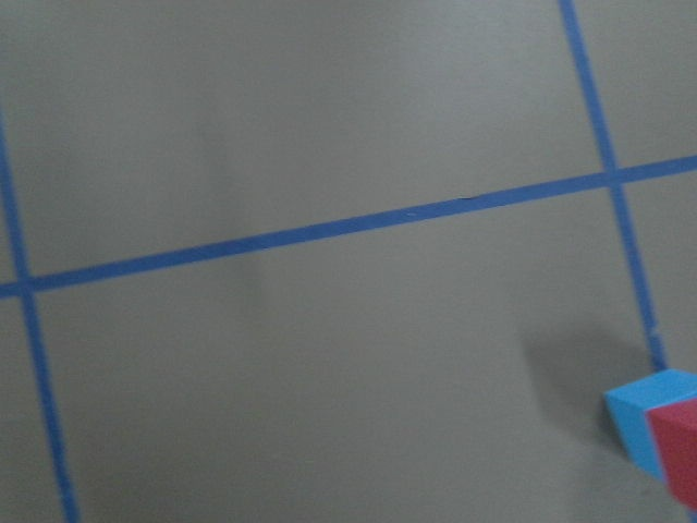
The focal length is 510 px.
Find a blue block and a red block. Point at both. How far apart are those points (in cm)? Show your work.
Blue block: pixel (667, 387), depth ≈ 30.7 cm
Red block: pixel (673, 422), depth ≈ 26.4 cm
Offset in the image plane ≈ 2.4 cm
Depth offset = 30.7 - 26.4 = 4.3 cm
Straight-line distance = √(offset in the image plane² + depth offset²) = √(2.4² + 4.3²) = 4.9 cm
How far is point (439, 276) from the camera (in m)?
0.336
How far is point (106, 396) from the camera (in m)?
0.332
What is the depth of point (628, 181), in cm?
33.9
